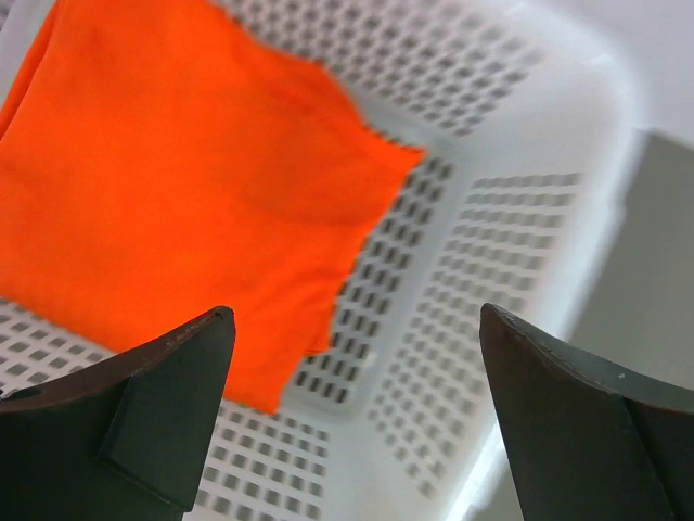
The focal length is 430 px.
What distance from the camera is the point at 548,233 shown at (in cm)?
18.6

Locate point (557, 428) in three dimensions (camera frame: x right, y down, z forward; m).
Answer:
(0.044, 0.036, 0.091)

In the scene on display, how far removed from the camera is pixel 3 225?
9.07 inches

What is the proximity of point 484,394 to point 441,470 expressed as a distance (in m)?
0.04

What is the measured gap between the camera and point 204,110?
242 mm

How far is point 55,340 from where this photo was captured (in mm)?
225

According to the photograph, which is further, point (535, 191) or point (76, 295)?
point (76, 295)

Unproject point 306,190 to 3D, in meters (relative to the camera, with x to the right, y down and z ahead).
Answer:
(-0.027, -0.042, 0.252)

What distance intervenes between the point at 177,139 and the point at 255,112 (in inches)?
1.86

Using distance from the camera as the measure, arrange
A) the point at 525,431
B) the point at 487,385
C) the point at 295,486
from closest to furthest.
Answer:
the point at 525,431 → the point at 487,385 → the point at 295,486

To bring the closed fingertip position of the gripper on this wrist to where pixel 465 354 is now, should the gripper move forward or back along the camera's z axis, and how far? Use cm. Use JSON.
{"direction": "forward", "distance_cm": 5.3}

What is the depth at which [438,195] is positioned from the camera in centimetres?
26.9

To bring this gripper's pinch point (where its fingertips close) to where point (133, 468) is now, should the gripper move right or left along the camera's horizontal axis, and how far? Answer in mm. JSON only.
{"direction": "left", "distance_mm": 45}

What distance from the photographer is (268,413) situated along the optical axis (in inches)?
9.52

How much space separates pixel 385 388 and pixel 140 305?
149 mm

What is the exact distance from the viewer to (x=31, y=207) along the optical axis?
0.764 feet

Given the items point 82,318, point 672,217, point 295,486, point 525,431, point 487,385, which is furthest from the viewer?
point 672,217

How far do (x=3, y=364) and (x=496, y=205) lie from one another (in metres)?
0.26

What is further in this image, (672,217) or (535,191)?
(672,217)

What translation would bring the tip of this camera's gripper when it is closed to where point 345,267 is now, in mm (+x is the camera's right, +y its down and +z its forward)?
(-5, -15, 108)

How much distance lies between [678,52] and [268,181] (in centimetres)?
23.1

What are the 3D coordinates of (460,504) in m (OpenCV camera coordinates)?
(0.045, 0.102, 0.176)

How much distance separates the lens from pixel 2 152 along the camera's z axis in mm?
235

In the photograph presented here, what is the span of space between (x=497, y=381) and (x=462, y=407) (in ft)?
0.22

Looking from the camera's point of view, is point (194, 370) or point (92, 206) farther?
point (92, 206)

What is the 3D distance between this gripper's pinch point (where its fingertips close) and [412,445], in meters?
0.10

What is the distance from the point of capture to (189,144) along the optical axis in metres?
0.24
